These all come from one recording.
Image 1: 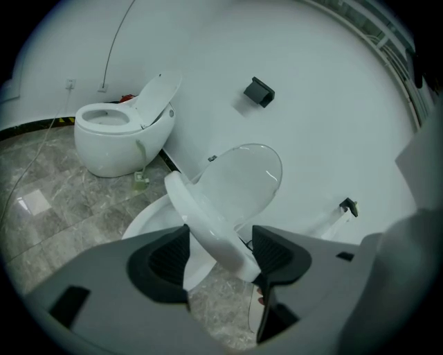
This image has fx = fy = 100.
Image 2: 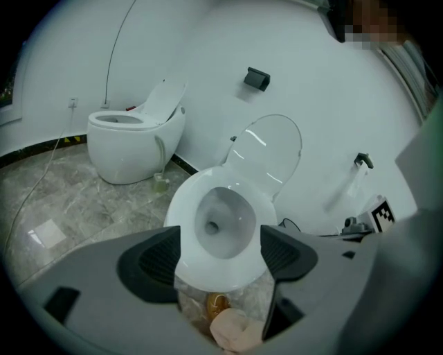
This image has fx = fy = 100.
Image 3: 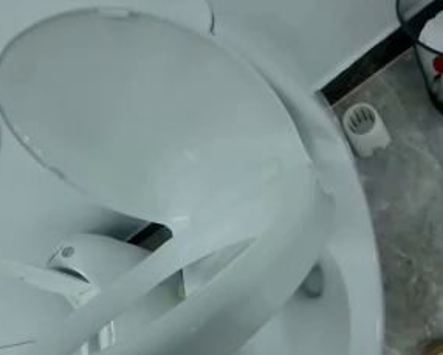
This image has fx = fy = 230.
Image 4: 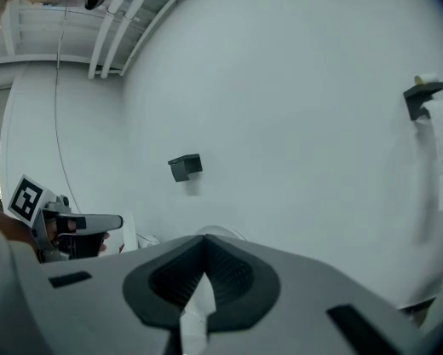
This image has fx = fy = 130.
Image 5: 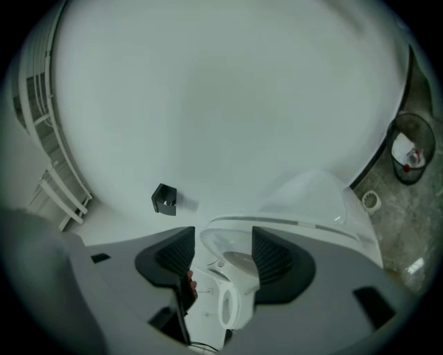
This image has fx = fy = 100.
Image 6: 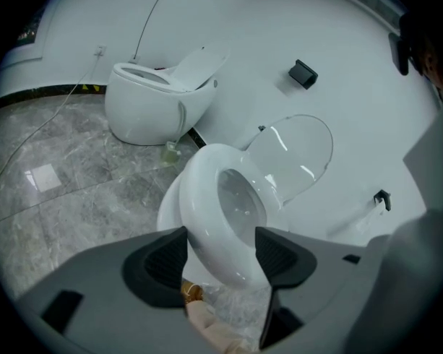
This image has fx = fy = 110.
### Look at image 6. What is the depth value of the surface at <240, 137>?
approx. 852 mm

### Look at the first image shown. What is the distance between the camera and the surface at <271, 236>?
approx. 63 mm

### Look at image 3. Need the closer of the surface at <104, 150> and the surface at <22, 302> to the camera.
the surface at <104, 150>

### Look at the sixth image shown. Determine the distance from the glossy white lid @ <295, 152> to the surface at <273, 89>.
approx. 554 mm

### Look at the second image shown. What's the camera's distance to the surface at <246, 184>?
approx. 505 mm

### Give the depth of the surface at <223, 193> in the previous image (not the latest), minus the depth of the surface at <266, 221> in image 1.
-305 mm

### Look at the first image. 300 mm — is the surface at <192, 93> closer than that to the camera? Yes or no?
no

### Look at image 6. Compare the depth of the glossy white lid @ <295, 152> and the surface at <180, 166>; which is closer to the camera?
the glossy white lid @ <295, 152>

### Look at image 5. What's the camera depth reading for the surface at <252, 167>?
approx. 402 mm

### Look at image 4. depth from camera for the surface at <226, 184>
approx. 636 mm

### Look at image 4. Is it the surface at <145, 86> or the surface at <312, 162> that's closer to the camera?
the surface at <312, 162>

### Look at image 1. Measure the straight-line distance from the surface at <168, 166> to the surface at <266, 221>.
approx. 1124 mm

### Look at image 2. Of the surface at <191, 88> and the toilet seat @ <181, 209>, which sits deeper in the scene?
the surface at <191, 88>

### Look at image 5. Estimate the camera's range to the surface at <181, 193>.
approx. 560 mm

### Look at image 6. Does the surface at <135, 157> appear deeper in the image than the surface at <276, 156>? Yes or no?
yes

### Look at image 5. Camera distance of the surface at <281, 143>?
approx. 324 mm

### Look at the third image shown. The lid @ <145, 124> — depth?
approx. 321 mm

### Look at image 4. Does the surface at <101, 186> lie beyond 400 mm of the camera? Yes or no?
yes

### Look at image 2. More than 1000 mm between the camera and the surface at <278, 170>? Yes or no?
no

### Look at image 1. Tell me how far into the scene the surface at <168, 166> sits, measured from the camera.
approx. 1067 mm

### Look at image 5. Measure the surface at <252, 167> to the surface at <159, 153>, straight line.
approx. 397 mm

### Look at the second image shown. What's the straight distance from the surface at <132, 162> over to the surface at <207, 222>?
approx. 561 mm

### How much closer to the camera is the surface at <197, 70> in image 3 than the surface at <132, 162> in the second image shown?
229 mm

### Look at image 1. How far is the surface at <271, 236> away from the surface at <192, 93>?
approx. 1093 mm

